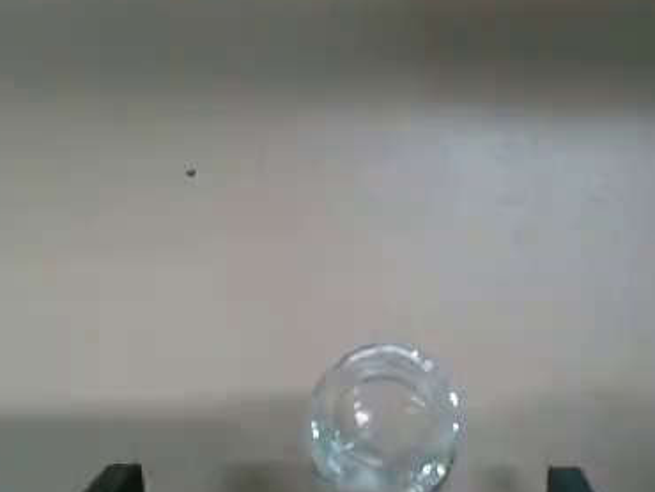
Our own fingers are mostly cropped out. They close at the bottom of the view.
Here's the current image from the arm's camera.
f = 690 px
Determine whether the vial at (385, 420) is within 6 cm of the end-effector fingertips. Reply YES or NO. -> YES
